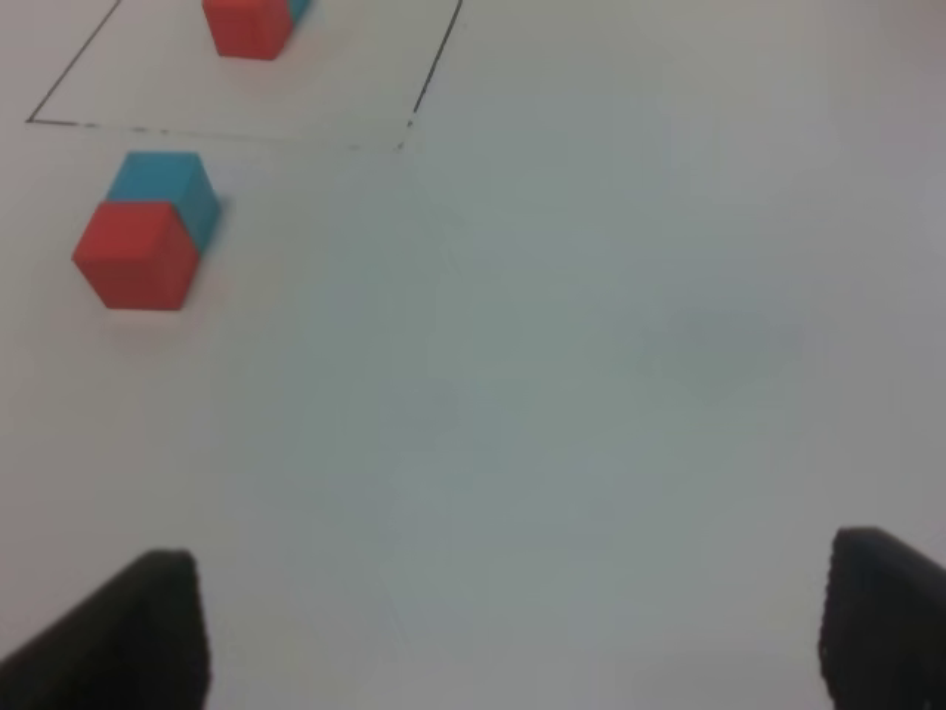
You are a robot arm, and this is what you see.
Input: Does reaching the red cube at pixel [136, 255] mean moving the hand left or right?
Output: Left.
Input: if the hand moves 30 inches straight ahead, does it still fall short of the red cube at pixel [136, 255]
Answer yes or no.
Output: No.
